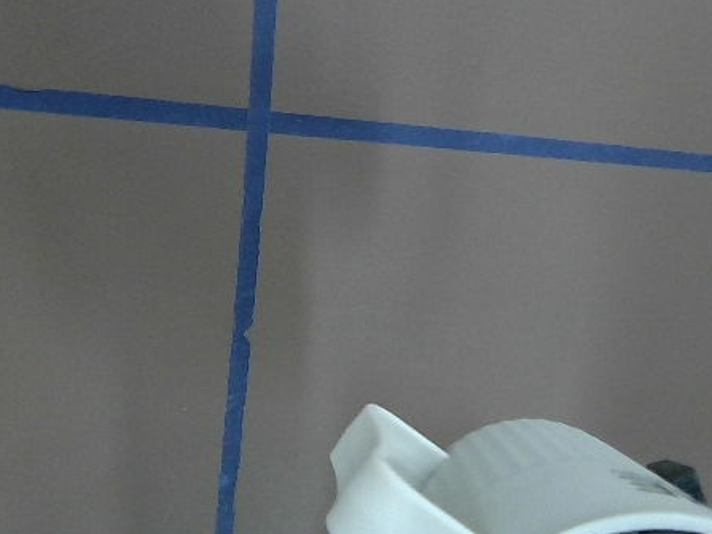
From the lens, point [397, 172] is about 36.1 centimeters away.
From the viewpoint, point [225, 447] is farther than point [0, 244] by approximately 5.6 centimeters.
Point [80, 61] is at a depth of 31.2 centimeters.
